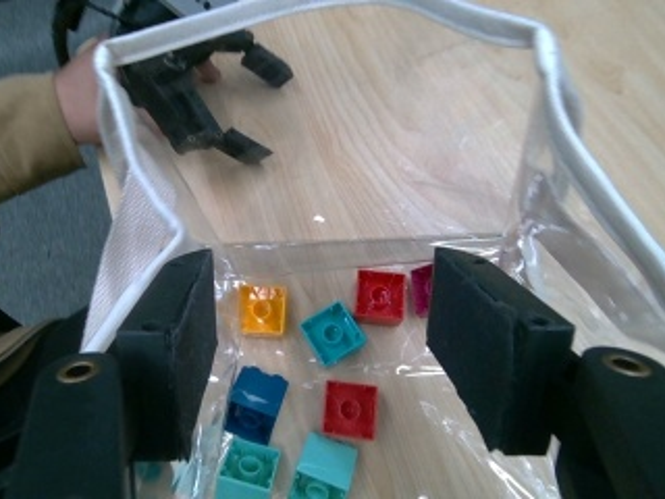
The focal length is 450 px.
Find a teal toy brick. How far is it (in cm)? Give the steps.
Position in the image: (248, 473)
Endpoints: (222, 467), (273, 479)
Size in pixels = √((273 − 222)² + (479 − 467)²) = 52 px
Actual size ≈ 3.0 cm
Depth = focal length × actual size / size in pixels = 450 × 3.0 / 52 = 26.0 cm
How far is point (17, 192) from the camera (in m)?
0.36
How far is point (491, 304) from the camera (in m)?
0.08
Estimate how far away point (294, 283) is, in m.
0.33
